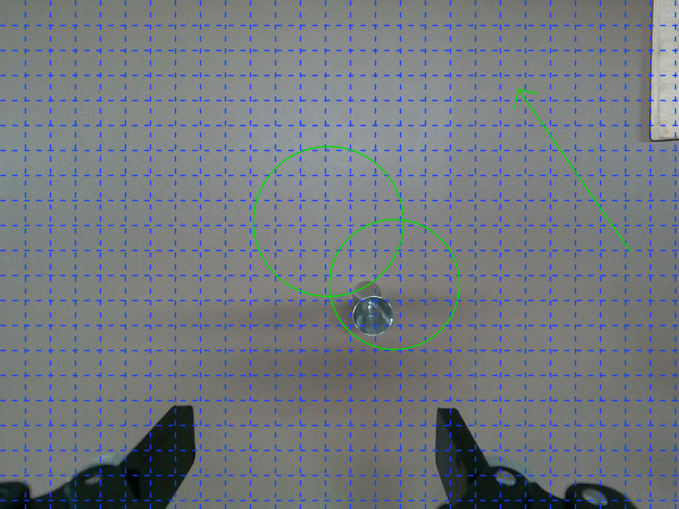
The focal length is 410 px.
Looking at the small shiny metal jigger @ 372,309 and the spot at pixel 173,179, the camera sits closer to the small shiny metal jigger @ 372,309.
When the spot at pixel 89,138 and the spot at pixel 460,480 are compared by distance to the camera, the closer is the spot at pixel 460,480.
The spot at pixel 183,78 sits 55cm from the camera.
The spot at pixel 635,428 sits 64cm from the camera.
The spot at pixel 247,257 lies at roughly 58cm from the camera.
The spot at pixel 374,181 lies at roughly 57cm from the camera.
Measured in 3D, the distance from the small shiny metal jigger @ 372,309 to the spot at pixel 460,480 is 37cm.
